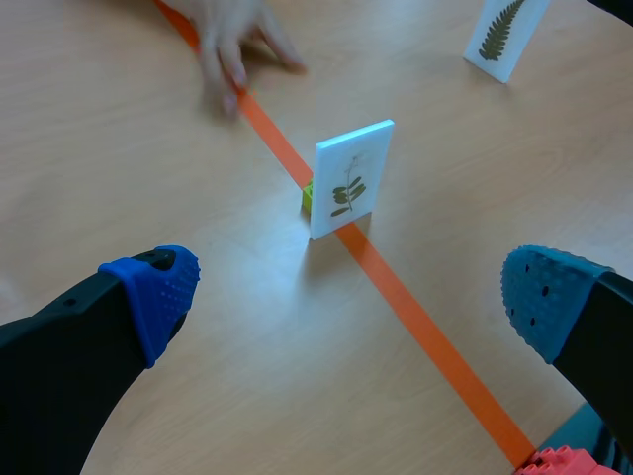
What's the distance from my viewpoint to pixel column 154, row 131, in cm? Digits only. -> 33.9
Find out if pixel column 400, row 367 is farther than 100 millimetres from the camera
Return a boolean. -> true
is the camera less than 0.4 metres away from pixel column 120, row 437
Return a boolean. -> true
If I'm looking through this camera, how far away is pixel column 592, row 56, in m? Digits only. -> 0.472
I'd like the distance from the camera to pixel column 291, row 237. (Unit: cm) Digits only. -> 30.1
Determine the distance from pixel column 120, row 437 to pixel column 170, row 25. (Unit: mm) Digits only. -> 400
